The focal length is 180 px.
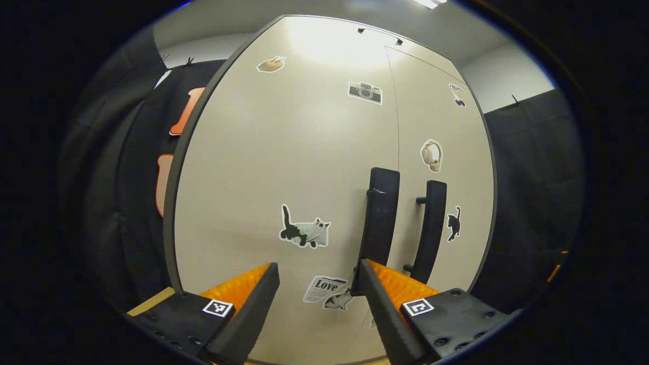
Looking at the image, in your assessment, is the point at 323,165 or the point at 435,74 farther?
the point at 435,74

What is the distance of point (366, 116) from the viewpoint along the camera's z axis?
0.205 meters

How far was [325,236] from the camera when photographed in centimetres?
17.8

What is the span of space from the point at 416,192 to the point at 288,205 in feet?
0.516

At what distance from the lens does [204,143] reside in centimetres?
16.6

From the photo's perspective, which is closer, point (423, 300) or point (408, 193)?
point (423, 300)

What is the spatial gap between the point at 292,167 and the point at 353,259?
0.135 m

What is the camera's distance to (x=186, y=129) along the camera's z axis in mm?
158

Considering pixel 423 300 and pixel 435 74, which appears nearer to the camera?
pixel 423 300

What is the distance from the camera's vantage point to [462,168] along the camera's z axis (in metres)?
0.229

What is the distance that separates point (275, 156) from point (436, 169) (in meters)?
0.216

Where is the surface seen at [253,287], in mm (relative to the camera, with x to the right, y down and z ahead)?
(-48, 82, 93)

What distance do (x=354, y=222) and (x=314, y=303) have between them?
12.5 cm

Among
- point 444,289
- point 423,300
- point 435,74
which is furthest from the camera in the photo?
point 435,74

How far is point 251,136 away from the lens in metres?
0.177

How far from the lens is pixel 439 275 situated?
0.647ft

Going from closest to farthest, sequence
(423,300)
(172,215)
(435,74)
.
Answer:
(423,300)
(172,215)
(435,74)

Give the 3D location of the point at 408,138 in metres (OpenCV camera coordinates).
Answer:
(0.114, -0.068, 0.212)

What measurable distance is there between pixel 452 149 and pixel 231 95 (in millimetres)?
342

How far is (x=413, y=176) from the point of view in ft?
0.673

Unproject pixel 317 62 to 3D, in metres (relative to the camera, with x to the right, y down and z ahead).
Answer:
(-0.009, -0.207, 0.210)

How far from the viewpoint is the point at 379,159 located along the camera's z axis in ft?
0.658

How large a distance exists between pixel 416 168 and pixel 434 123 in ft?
0.346
